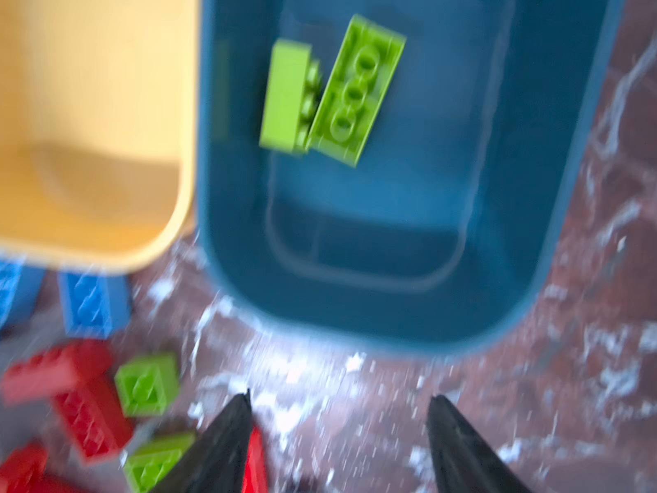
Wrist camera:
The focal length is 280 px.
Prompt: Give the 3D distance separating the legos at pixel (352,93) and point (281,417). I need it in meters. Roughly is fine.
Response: About 0.23 meters.

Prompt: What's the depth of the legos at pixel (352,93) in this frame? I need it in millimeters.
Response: Its depth is about 158 millimeters.

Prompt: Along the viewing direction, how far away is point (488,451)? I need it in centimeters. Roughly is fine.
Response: It's about 6 centimeters away.

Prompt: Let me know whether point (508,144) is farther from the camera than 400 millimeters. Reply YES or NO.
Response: NO.

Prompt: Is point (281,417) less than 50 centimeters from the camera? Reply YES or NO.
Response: YES.

